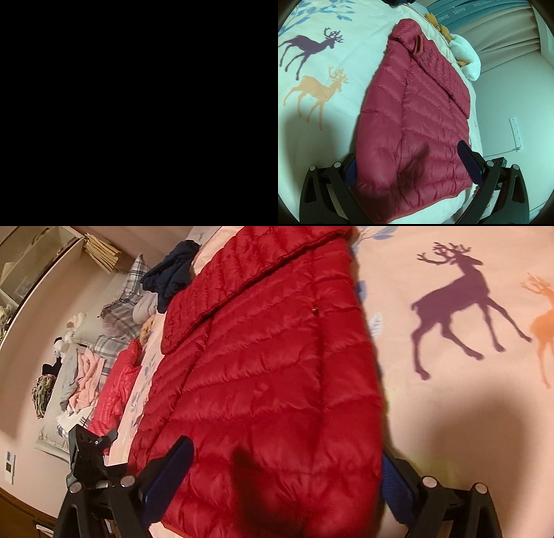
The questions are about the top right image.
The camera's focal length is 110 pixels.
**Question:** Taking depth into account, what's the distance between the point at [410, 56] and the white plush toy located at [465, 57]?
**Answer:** ~772 millimetres

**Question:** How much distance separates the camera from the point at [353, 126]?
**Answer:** ~97 millimetres

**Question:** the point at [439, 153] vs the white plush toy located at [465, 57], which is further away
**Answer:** the white plush toy located at [465, 57]

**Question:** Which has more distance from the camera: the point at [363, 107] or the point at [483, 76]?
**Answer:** the point at [483, 76]

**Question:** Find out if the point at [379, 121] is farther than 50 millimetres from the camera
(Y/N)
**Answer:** Y

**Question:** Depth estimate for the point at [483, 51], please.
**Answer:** ~1120 millimetres

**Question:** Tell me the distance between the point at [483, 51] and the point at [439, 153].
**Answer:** ~1659 millimetres

